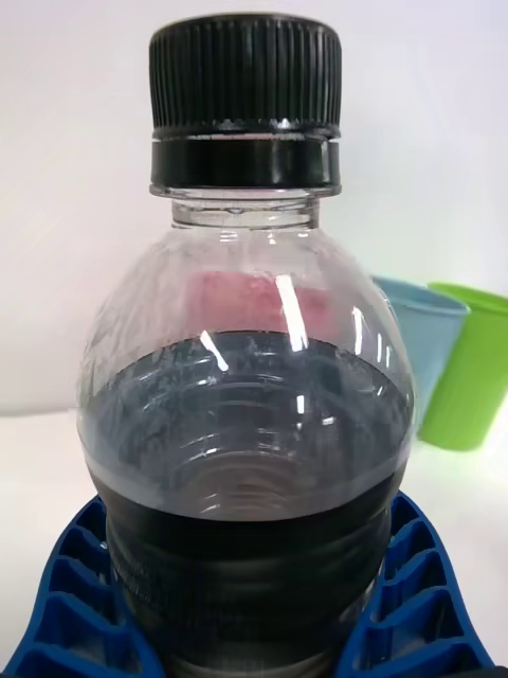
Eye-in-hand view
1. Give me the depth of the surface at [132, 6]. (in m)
0.400
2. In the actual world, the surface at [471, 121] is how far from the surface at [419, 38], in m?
0.160
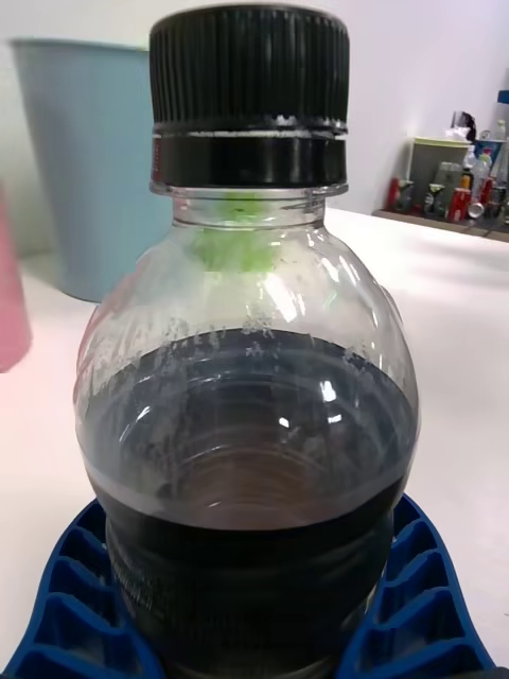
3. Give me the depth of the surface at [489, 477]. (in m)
0.246
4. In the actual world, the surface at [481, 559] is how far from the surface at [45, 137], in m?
0.436
